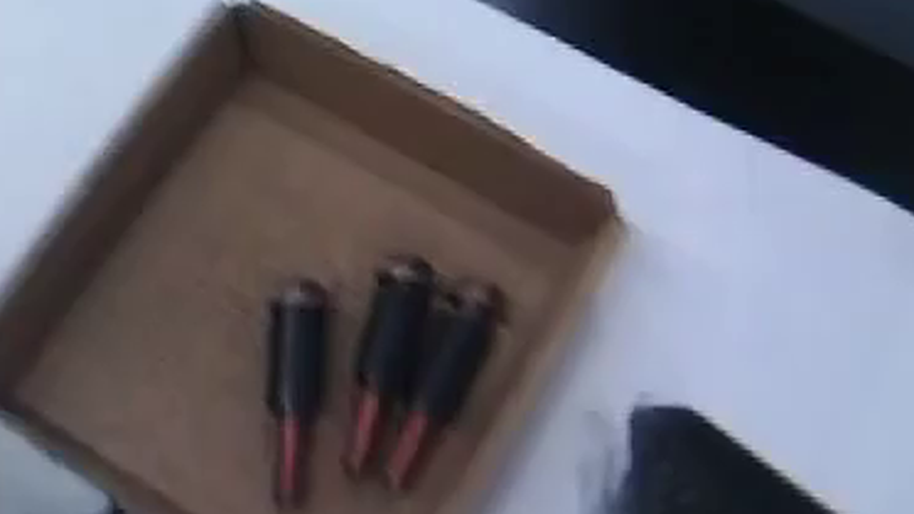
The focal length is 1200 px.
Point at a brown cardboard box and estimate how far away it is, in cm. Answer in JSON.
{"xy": [128, 274], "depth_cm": 40.7}
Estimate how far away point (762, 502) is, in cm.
9.6
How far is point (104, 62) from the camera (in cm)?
43.7
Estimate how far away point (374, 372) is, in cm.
38.0
